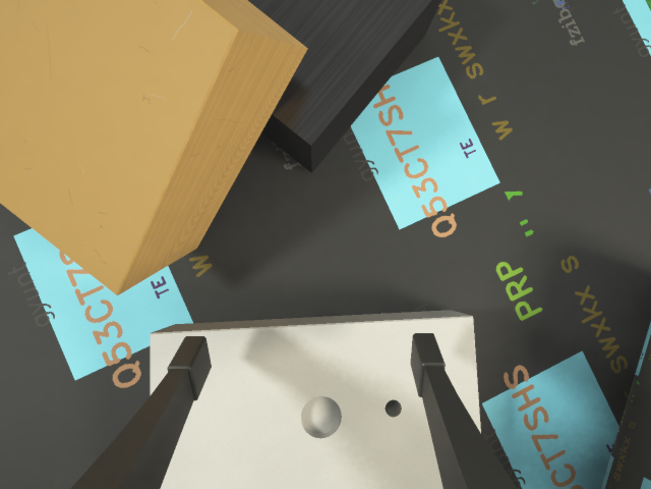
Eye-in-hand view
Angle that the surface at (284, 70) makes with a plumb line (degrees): 0 degrees
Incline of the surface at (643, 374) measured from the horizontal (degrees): 71 degrees
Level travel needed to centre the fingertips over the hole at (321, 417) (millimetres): 30 millimeters
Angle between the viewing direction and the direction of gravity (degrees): 5 degrees
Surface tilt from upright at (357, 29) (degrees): 90 degrees
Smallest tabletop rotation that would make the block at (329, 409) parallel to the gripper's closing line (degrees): 2 degrees
